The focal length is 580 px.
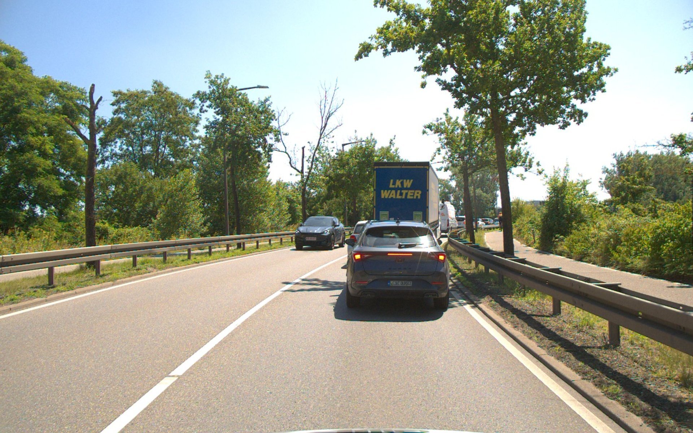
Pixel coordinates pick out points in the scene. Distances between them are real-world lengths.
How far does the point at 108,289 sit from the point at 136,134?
41.3 meters

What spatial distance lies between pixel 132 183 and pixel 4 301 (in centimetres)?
3297

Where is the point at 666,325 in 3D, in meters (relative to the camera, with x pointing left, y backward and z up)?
(-2.57, -4.77, -0.88)

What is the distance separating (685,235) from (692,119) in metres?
10.4

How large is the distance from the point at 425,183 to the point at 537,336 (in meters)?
19.7

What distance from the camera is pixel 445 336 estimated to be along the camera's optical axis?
743 centimetres

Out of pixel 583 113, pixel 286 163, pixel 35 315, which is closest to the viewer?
pixel 35 315

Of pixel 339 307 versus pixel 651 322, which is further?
pixel 339 307

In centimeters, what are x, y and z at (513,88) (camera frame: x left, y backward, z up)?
(-449, -1619, 328)

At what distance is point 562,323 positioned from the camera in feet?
24.7

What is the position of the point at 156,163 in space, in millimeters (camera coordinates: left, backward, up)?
(16935, -50537, 4085)

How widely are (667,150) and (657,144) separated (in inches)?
14.9

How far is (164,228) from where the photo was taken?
120 ft

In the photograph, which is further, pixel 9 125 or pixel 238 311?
pixel 9 125

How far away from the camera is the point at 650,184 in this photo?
2839 cm

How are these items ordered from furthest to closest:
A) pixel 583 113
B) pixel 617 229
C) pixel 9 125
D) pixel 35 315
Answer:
pixel 9 125
pixel 617 229
pixel 583 113
pixel 35 315

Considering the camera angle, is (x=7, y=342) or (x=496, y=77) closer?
(x=7, y=342)

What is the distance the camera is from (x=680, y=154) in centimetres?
1506

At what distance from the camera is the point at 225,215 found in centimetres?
3994

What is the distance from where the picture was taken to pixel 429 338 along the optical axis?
7.41 meters

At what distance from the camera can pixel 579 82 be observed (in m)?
14.5

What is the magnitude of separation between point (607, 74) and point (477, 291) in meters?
7.63

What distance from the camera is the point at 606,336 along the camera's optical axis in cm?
643
